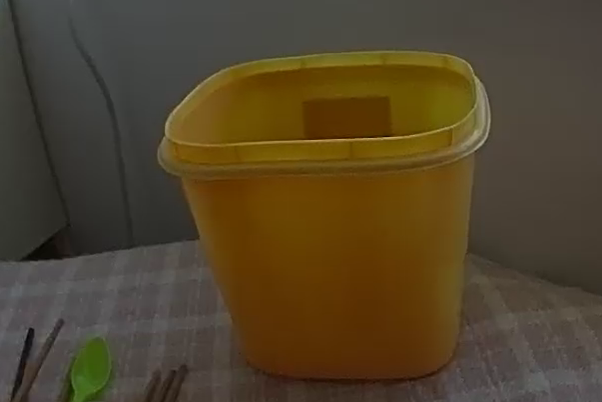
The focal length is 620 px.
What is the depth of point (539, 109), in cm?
39.9
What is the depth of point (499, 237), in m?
0.461
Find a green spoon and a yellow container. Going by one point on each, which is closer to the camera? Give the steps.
Green spoon: pixel (92, 366), depth ≈ 31.9 cm
Yellow container: pixel (324, 176), depth ≈ 23.6 cm
Depths: 23.6 < 31.9
Closer: yellow container
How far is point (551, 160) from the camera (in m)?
0.414
